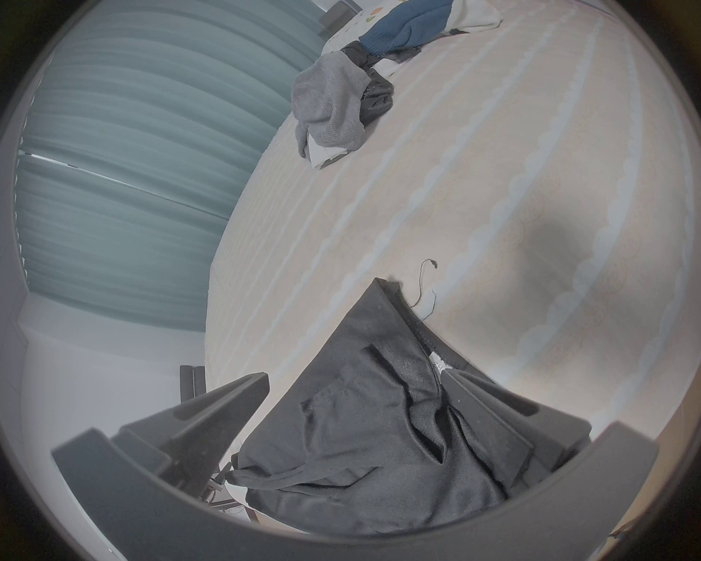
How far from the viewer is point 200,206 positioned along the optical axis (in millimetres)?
1137

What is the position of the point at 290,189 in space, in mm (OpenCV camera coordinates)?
(-140, -212, 402)

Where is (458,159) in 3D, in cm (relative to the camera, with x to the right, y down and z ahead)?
(10.4, -11.7, 14.7)

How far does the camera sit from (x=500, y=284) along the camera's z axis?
0.11 metres

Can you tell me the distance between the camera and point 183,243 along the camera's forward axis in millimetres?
1232

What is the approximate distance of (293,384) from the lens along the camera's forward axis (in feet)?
0.74

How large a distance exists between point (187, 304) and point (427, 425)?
2.36 m

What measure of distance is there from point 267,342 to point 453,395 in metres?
0.32

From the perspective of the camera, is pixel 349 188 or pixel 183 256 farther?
pixel 183 256

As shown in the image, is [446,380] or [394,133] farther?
[394,133]

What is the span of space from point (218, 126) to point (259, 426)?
154.7 cm

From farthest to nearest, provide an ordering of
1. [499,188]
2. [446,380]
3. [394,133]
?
[394,133], [499,188], [446,380]

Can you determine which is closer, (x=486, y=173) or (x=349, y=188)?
(x=486, y=173)

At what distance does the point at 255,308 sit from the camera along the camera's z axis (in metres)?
0.39

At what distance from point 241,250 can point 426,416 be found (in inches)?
26.96

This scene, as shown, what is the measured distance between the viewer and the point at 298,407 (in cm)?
20.6

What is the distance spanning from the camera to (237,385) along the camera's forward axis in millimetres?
68

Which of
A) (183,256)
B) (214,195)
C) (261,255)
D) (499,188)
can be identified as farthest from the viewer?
(183,256)

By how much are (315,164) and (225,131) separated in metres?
1.22

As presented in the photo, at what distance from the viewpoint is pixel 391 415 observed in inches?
5.01

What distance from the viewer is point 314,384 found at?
0.20m

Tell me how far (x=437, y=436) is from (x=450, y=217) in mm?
169

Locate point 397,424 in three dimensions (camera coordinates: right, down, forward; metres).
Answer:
(0.036, 0.110, 0.121)
